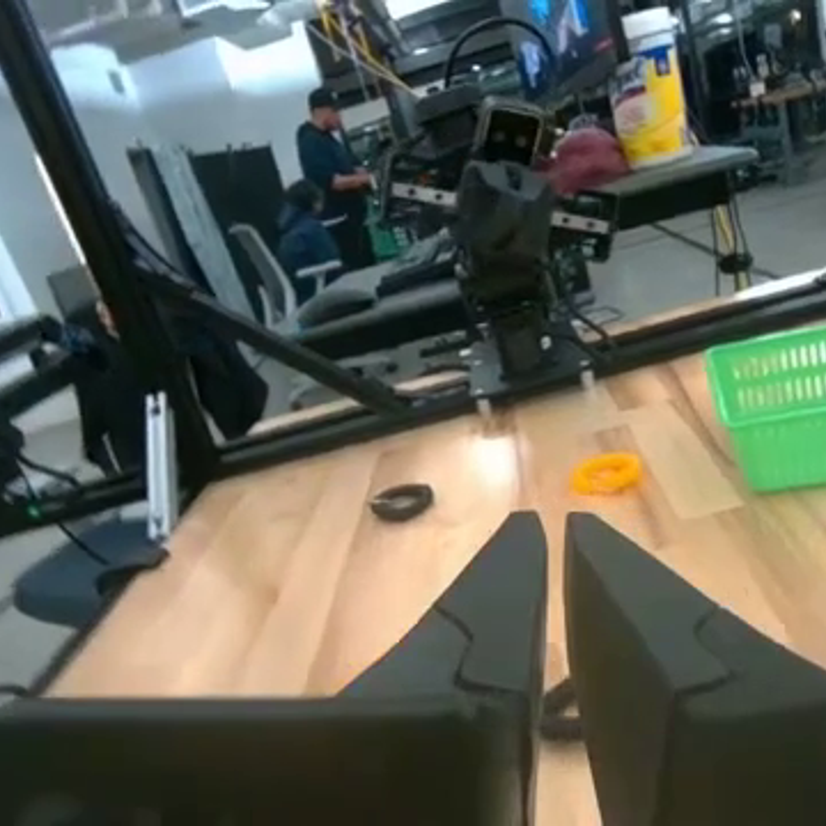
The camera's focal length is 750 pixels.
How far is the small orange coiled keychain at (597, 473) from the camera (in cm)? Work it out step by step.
Actual size ≈ 5.2 cm
Edge pixels: (571, 476), (640, 470)
Size in the image = sqrt((640 - 571)^2 + (476 - 470)^2) = 69 px
Depth = focal length * actual size / size in the image = 750 * 5.2 / 69 = 56.5 cm
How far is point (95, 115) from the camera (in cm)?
455.3
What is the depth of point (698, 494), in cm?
49.2
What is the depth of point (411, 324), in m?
1.107
